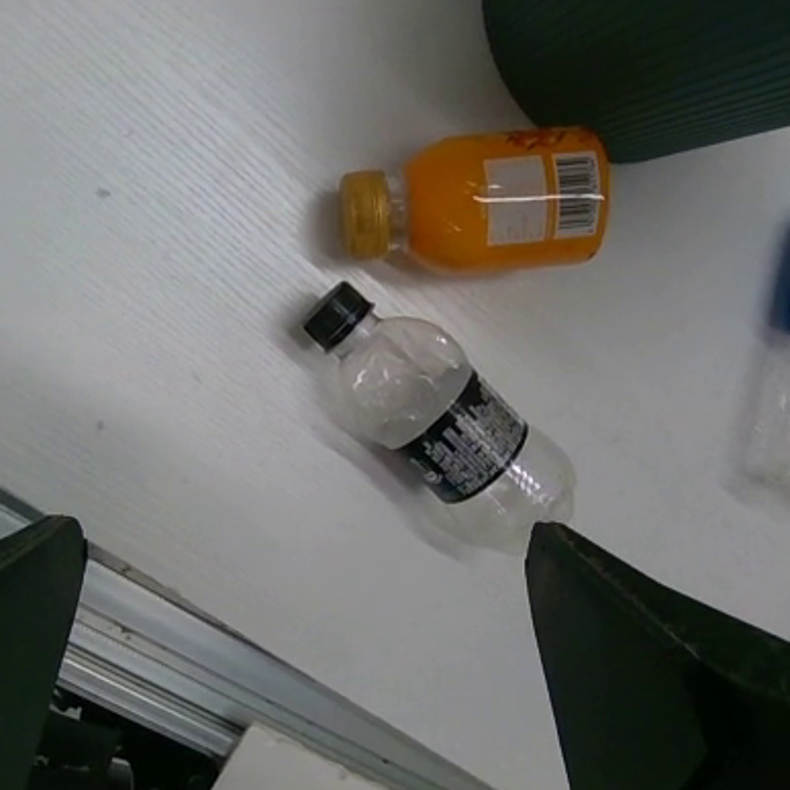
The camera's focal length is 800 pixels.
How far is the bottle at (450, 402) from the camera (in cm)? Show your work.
Real size ≈ 5.0 cm
Edges: (400, 452), (479, 375)
Apparent size = √((479 − 400)² + (452 − 375)²) = 110 px
Distance = focal length × real size / apparent size = 800 × 5.0 / 110 = 36.4 cm
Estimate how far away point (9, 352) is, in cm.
34.9
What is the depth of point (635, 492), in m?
0.463
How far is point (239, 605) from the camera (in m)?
0.393
